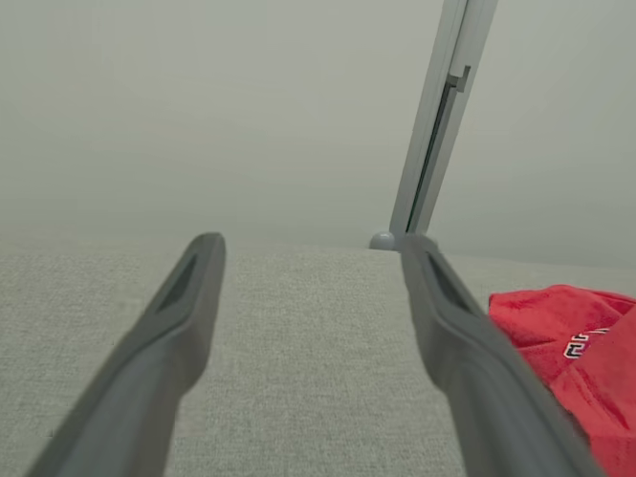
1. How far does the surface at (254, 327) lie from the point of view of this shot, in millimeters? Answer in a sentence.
From the viewpoint of this photo, the surface at (254, 327) is 297 mm away.
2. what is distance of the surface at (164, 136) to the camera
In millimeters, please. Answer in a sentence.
The surface at (164, 136) is at a depth of 614 mm.
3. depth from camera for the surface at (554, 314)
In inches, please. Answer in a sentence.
The distance from the camera to the surface at (554, 314) is 12.0 in.
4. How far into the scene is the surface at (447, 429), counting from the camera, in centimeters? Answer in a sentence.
From the viewpoint of this photo, the surface at (447, 429) is 24.4 cm away.
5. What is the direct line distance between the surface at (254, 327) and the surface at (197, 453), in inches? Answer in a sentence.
The direct distance between the surface at (254, 327) and the surface at (197, 453) works out to 3.7 in.
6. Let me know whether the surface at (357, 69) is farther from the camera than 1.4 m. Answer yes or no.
No.
